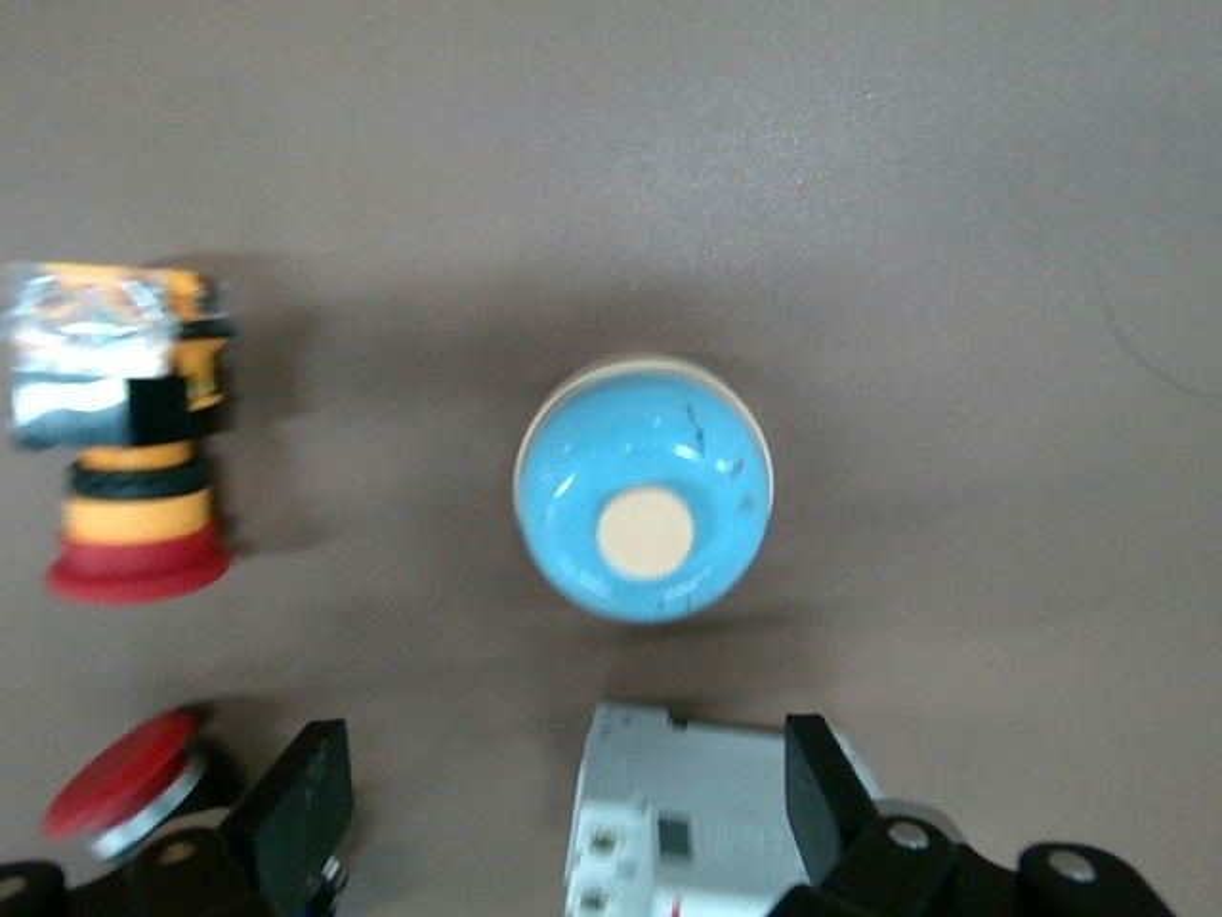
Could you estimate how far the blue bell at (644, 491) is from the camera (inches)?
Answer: About 6.2 in.
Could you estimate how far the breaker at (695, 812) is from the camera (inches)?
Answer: About 6.8 in.
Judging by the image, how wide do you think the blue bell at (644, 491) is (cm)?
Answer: About 5.9 cm.
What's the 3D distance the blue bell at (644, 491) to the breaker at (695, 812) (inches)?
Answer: About 3.1 in.
